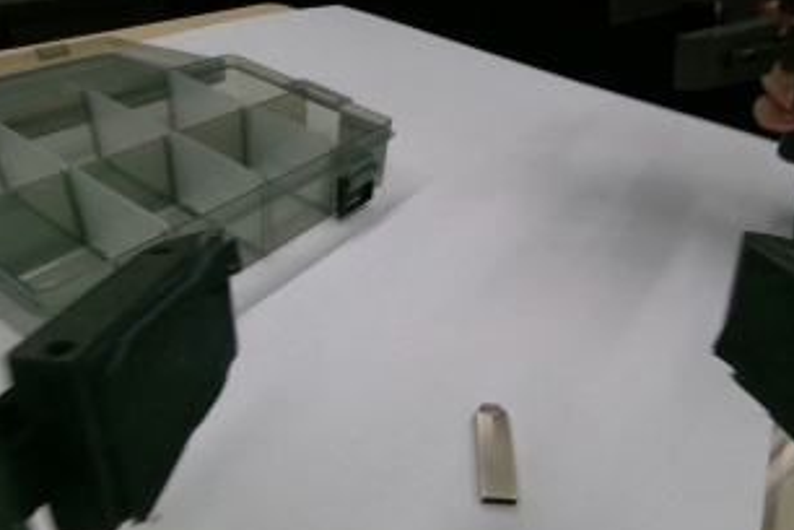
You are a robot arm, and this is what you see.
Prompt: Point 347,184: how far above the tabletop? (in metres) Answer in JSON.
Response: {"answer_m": 0.025}

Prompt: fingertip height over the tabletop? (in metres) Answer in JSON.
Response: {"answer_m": 0.108}

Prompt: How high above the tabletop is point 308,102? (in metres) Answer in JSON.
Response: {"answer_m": 0.033}

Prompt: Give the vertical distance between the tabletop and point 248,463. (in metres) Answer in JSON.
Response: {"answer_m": 0.000}

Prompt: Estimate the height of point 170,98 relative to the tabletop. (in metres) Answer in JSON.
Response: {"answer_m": 0.027}

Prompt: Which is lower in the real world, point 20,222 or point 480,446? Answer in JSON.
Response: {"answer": "point 480,446"}

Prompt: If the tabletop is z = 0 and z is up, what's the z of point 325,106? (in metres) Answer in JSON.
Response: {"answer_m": 0.034}

